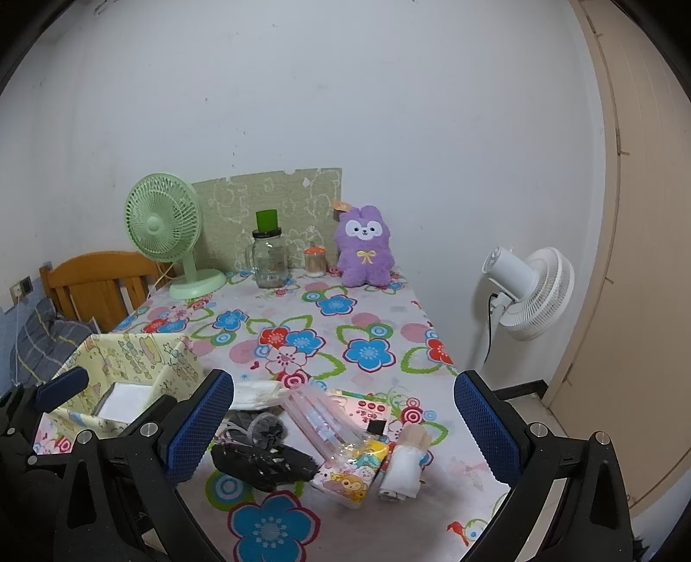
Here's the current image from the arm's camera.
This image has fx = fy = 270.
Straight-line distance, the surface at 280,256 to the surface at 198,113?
0.515 m
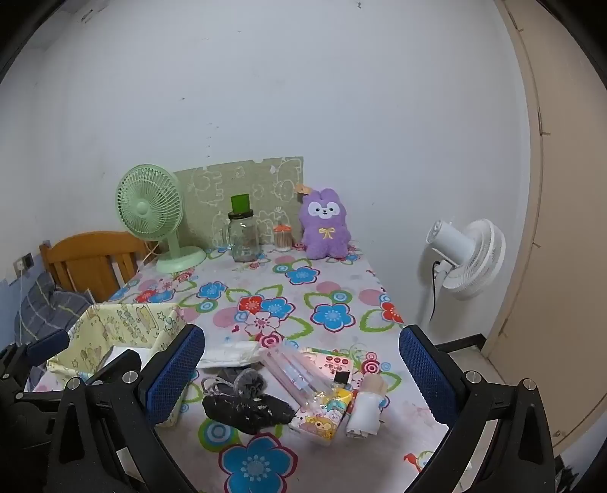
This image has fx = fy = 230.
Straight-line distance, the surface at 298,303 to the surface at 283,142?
0.495 m
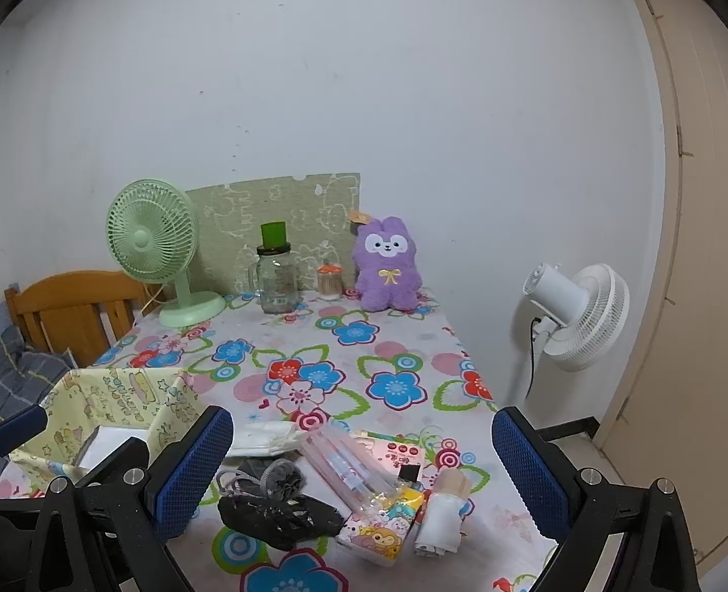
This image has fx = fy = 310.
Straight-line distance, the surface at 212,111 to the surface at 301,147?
0.252 m
